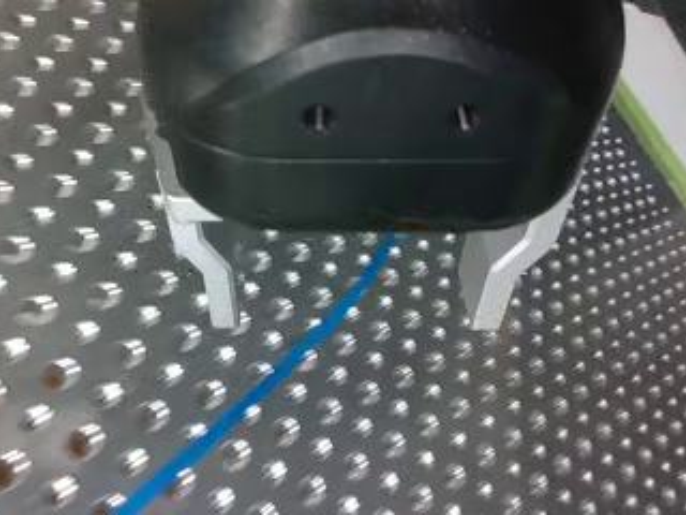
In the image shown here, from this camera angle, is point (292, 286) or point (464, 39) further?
point (292, 286)

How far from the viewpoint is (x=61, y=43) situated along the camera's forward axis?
23.4 centimetres

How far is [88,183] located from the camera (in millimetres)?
212

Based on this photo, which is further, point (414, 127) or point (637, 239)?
point (637, 239)

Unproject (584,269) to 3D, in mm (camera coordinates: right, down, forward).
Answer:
(133, 7, 369)

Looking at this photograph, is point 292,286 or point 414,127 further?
point 292,286

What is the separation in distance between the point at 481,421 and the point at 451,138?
206mm

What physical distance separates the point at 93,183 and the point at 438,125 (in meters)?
0.163

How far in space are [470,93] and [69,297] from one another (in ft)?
0.493

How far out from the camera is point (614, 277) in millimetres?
383

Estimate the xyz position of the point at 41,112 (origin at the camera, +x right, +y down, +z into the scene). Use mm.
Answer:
(-101, -49, 216)

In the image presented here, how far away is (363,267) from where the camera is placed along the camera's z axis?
0.881ft

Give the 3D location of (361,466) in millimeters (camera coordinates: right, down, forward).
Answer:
(6, 71, 218)

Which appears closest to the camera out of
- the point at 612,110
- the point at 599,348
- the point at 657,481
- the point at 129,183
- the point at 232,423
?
the point at 232,423

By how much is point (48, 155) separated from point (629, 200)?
37.3cm

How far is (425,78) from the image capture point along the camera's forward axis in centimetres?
7.4

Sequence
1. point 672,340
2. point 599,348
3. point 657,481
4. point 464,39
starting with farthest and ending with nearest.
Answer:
1. point 672,340
2. point 599,348
3. point 657,481
4. point 464,39

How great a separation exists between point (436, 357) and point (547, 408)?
0.061 m

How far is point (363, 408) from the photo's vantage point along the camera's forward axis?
23.1cm

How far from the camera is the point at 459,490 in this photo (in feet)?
0.782

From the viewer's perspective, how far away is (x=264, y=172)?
0.280ft

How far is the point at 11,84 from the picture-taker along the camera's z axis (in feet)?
0.699

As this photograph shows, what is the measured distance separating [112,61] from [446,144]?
0.200 meters
